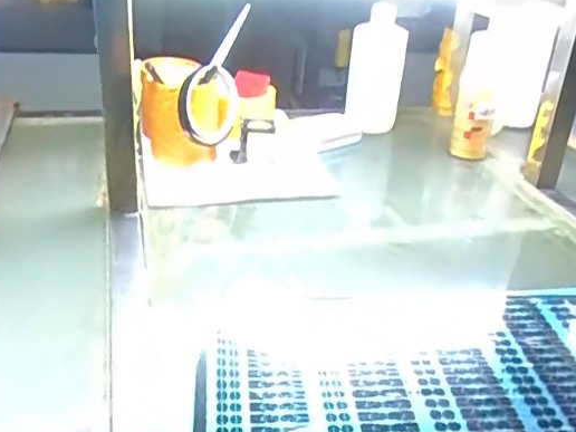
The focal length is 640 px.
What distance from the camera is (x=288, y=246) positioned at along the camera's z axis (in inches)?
25.69

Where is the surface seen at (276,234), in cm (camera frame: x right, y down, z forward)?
(-1.2, 1.9, 64.8)

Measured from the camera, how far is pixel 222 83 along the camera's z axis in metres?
0.730

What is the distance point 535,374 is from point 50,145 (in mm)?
590

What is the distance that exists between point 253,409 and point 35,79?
169.8cm

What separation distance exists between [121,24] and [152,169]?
25.6cm

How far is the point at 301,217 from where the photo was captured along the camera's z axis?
0.657 m

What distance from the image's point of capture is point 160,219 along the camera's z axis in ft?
2.125

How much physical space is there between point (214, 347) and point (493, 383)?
204 millimetres

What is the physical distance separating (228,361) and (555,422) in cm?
22.8

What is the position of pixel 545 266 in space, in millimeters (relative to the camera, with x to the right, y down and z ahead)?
(268, 52, 667)

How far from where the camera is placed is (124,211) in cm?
64.7

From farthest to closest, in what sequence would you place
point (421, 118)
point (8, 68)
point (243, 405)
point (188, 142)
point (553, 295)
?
point (8, 68) > point (421, 118) > point (188, 142) > point (553, 295) > point (243, 405)

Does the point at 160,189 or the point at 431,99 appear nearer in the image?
the point at 160,189

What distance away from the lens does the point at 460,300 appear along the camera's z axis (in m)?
0.714

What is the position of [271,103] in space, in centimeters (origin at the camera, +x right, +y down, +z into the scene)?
(-2.1, -14.7, 83.6)

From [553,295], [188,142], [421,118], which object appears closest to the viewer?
[553,295]

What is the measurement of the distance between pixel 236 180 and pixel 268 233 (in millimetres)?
162

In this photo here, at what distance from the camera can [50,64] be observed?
71.89 inches

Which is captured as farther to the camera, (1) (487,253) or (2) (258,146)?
(2) (258,146)

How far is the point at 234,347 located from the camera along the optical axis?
472 millimetres

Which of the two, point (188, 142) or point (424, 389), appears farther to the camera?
point (188, 142)

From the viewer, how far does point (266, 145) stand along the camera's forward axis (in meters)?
0.768
